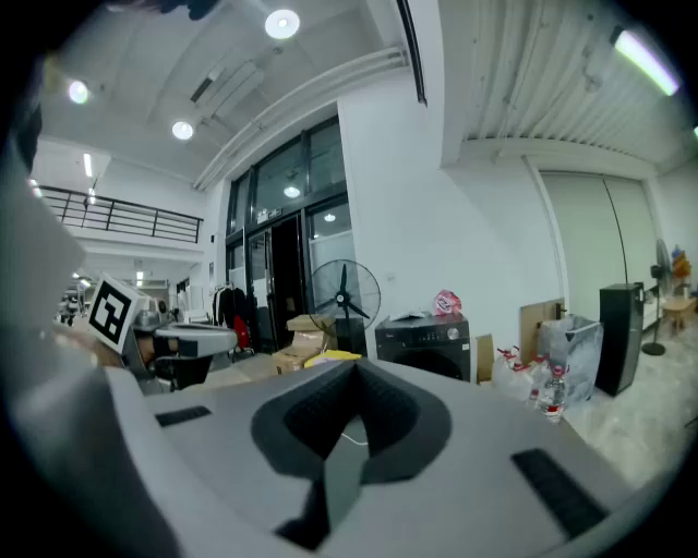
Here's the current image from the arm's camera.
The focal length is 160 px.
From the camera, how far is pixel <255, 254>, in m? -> The depth is 3.208 m.
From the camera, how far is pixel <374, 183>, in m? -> The depth is 1.878 m.
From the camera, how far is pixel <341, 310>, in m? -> The depth is 1.702 m.
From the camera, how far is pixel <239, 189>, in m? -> The depth is 3.798 m.
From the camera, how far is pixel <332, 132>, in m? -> The depth is 2.694 m.
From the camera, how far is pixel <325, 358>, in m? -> The depth is 1.376 m.
